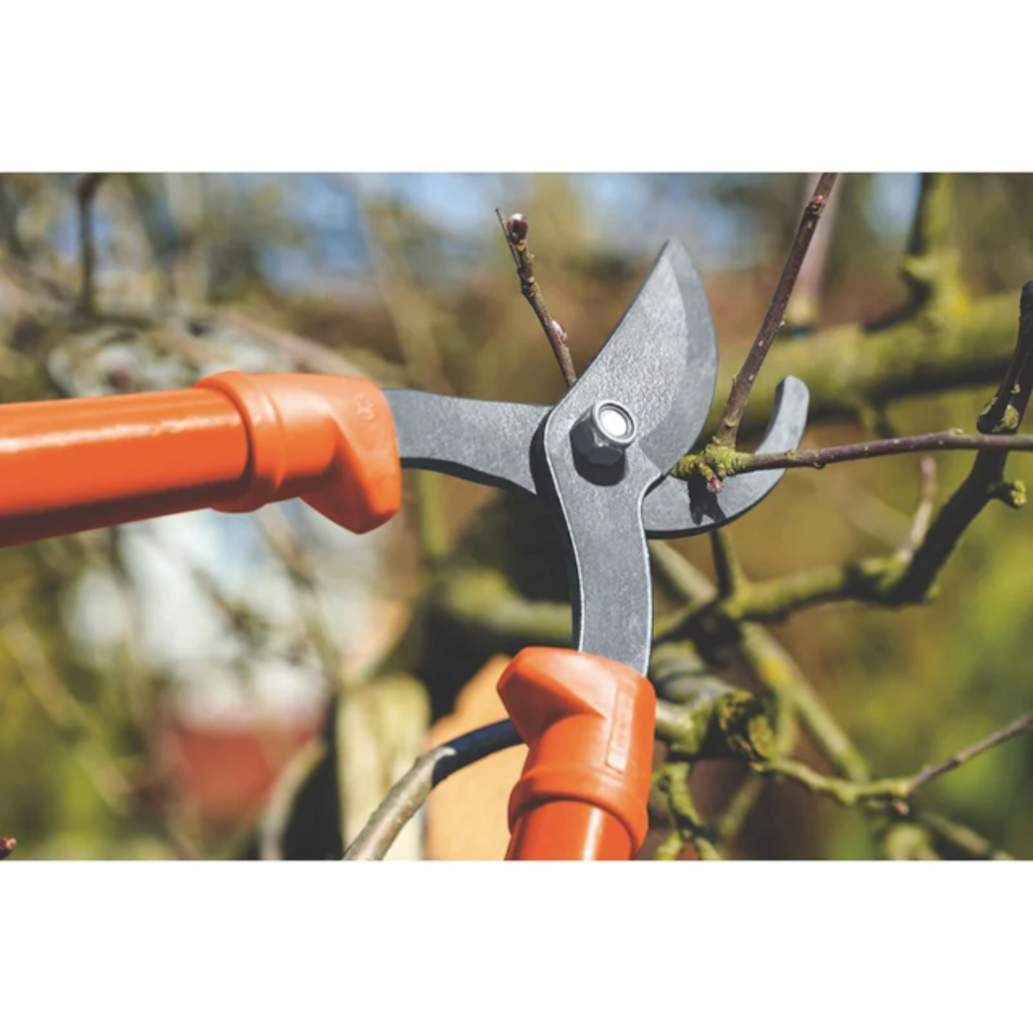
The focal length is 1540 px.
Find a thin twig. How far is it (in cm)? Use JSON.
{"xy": [772, 315], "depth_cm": 44.4}
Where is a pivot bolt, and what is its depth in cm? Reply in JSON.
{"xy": [604, 433], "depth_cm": 47.4}
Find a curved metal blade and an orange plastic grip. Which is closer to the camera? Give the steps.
Curved metal blade: at (615, 493), depth ≈ 48.0 cm
Orange plastic grip: at (580, 756), depth ≈ 42.6 cm
Comparison: 42.6 < 48.0
Answer: orange plastic grip
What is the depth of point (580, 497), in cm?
47.7
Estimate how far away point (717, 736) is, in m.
0.535
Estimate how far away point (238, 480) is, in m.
0.449
